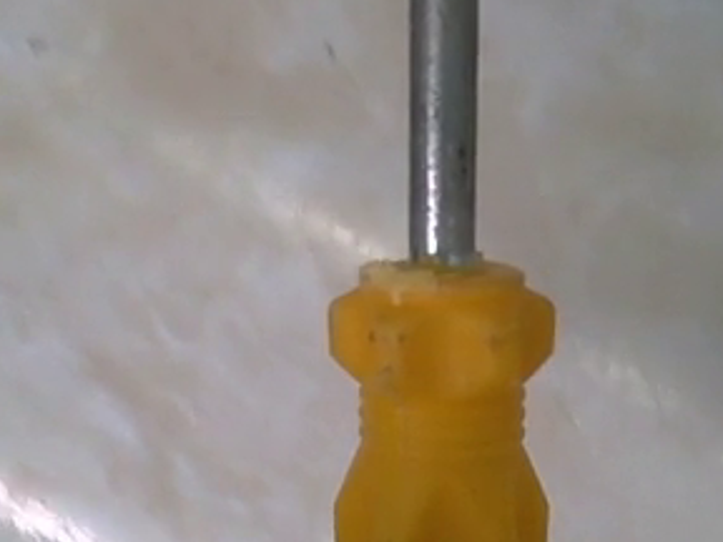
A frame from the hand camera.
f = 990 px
[request] Give the depth of the screwdriver at (x=440, y=478) relative to the camera. In inches, please. A rough figure will do. Return JSON.
[reply] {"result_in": 3}
[request] Distance from point (x=520, y=518) to point (x=237, y=51)? In inches, please. A rough figure will do. Return JSON.
[reply] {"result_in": 7}
[request] Find the distance between point (x=548, y=79) and point (x=257, y=134). In inches, please. A rough figure will do. Return JSON.
[reply] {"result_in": 3}
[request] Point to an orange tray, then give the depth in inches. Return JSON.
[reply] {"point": null, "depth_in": null}
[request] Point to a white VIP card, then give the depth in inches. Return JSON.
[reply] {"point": null, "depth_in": null}
